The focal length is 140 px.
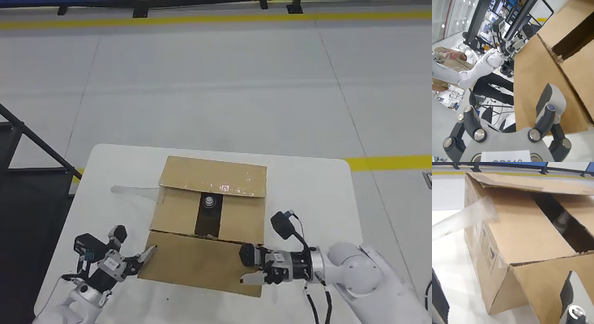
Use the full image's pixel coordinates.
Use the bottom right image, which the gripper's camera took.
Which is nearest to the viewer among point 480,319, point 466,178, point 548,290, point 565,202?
point 548,290

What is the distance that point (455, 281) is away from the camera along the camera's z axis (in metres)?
0.282

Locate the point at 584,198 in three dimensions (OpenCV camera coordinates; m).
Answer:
(0.174, -0.106, 0.378)

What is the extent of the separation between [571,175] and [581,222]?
3.661 m

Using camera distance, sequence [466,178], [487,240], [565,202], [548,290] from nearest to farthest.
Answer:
[548,290]
[487,240]
[466,178]
[565,202]

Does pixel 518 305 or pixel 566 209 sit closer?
pixel 518 305

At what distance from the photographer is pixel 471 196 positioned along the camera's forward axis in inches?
10.38

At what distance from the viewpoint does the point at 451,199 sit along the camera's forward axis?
1627mm

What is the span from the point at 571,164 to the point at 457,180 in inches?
100.47

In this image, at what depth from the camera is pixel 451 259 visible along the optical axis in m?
0.320

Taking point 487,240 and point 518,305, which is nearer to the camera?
point 487,240

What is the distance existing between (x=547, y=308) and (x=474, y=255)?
20.7 centimetres

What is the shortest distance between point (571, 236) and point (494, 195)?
0.246 meters

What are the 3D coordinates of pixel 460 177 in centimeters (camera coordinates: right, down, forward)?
(-75.4, -93.2, 207.1)

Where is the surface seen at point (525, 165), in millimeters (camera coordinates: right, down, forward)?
(209, -1412, 2806)

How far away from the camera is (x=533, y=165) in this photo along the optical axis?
2.899 m

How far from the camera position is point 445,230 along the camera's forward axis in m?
0.214

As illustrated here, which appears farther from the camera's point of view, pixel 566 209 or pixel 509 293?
pixel 566 209

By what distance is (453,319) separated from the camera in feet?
0.744

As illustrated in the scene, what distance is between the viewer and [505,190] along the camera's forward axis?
28.7 cm

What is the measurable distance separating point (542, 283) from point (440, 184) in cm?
207.0

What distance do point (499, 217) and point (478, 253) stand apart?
8.6cm

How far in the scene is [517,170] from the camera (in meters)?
2.752
